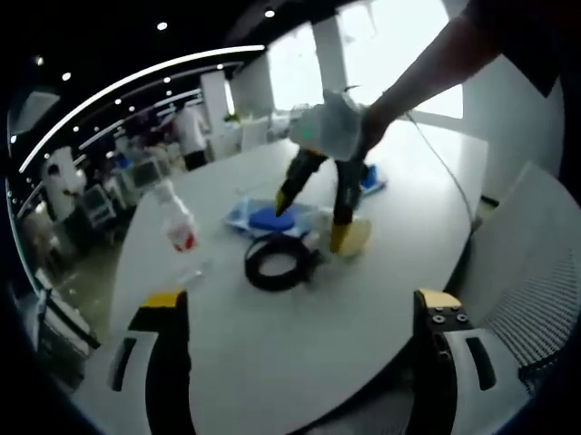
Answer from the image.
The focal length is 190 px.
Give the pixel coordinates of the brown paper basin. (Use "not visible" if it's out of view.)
not visible

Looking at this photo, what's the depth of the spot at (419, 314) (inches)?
Approx. 3.2 in.

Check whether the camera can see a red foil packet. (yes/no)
No.

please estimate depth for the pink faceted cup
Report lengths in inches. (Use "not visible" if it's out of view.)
not visible

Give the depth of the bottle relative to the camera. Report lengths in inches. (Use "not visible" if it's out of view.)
Approx. 10.0 in.

